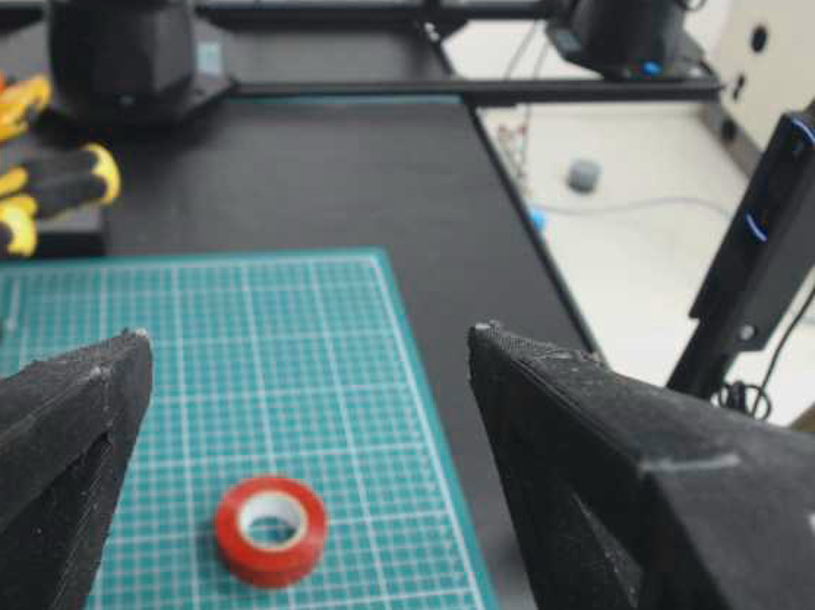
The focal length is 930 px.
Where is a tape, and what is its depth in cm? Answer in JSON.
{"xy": [267, 563], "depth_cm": 48.2}
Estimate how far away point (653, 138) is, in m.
2.43
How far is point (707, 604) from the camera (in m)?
0.09
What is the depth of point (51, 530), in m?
0.13
